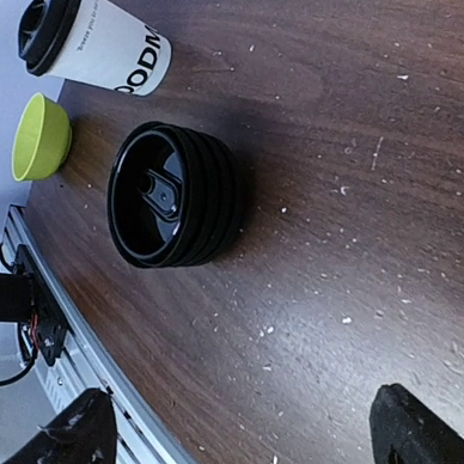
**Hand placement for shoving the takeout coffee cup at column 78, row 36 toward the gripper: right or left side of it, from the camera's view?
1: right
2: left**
2

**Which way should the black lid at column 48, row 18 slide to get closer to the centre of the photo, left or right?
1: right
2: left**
1

